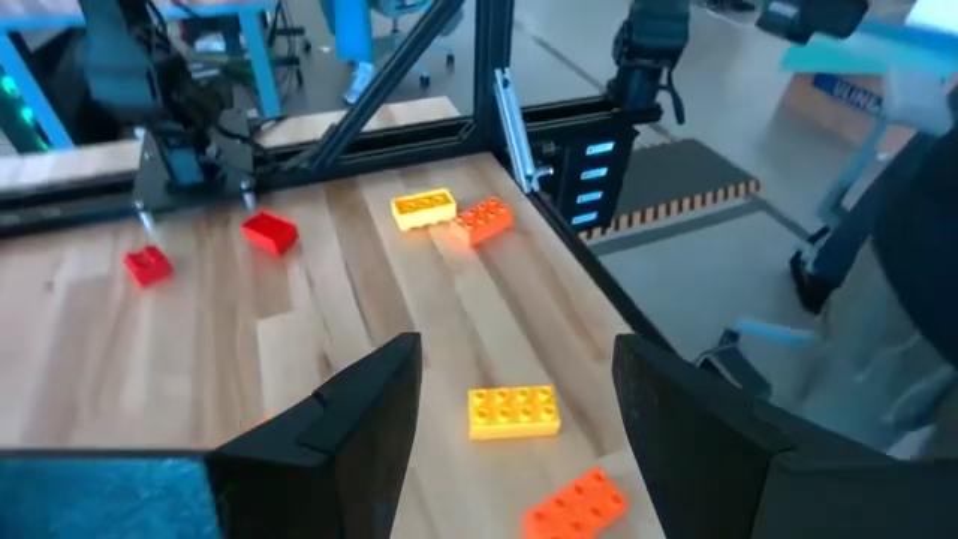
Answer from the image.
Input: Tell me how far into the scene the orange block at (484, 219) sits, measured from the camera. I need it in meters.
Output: 0.515 m.
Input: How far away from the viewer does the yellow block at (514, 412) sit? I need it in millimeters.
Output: The camera is 354 mm from the yellow block at (514, 412).
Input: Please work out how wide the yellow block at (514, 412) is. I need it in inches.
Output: Something like 1.3 in.
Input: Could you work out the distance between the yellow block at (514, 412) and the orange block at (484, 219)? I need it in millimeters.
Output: About 227 mm apart.
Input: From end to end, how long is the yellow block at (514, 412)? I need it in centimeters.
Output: I'd guess 6.4 cm.
